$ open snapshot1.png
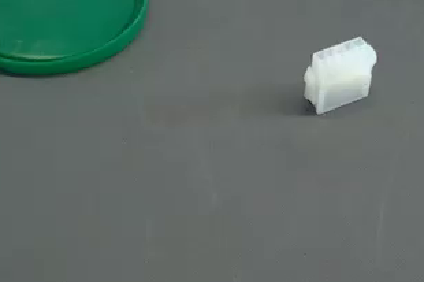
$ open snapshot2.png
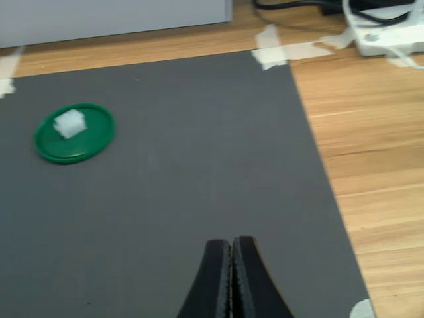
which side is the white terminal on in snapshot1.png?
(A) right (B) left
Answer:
A
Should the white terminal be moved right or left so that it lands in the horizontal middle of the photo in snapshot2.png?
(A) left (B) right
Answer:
B
